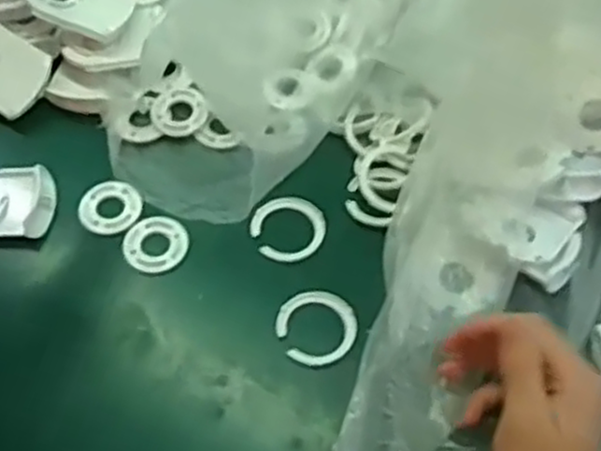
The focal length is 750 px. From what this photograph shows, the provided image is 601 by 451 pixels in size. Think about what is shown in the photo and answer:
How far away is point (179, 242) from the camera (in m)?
0.530

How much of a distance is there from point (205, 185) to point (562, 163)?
25.7 cm

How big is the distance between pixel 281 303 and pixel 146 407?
11.1 centimetres

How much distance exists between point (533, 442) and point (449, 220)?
0.564 ft

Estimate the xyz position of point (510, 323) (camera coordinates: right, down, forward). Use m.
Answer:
(0.115, 0.054, 0.412)

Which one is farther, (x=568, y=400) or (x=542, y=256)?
(x=542, y=256)

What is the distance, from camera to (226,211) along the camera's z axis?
0.549 m

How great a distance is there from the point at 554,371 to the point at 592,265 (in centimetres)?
14.6

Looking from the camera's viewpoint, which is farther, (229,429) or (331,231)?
(331,231)

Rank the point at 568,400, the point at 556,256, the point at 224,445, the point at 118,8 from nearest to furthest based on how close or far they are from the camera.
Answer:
the point at 568,400 < the point at 224,445 < the point at 556,256 < the point at 118,8

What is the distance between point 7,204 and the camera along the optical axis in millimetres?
538

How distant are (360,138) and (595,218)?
0.182 meters

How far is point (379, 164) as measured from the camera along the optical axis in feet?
1.854

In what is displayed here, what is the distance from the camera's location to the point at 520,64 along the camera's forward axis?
54.1 centimetres

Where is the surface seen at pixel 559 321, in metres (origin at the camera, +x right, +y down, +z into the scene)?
(0.169, 0.063, 0.492)

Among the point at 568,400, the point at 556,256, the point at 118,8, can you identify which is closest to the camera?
the point at 568,400

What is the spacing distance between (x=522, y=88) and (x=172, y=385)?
32.0 cm

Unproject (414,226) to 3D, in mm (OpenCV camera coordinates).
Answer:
(75, 1, 493)

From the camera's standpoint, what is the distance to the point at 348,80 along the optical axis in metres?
0.593

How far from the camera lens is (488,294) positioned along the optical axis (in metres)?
0.497

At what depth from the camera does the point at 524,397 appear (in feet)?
1.286

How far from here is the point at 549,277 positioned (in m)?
0.496

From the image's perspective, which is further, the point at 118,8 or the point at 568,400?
the point at 118,8
